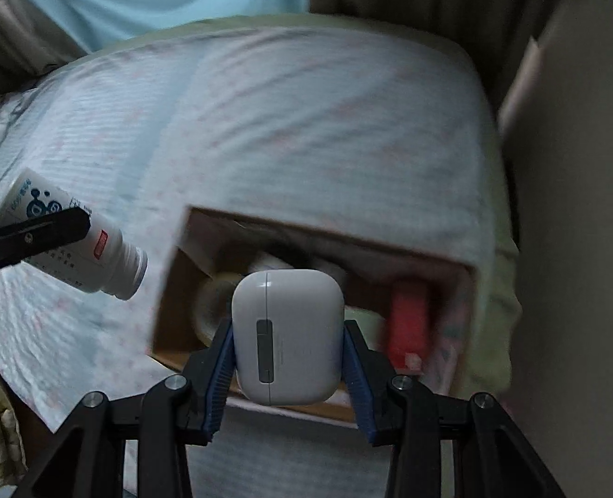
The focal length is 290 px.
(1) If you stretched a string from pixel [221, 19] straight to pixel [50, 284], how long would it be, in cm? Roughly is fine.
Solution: 73
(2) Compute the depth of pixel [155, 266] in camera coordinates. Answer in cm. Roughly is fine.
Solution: 38
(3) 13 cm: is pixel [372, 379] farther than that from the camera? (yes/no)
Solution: no
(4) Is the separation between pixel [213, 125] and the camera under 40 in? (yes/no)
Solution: yes
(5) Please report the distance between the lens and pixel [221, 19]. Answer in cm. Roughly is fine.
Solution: 52
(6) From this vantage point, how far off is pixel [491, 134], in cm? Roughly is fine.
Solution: 38
